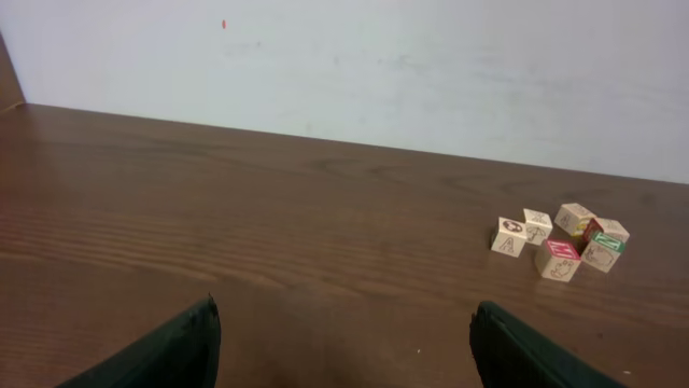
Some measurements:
Q1. Still short of the block at x=558, y=260 after the jaws advance 50 centimeters straight ahead? Return a boolean.
A1. False

Q2. Checking alignment with the block at x=558, y=260: does the arm go left or right?
A2. Right.

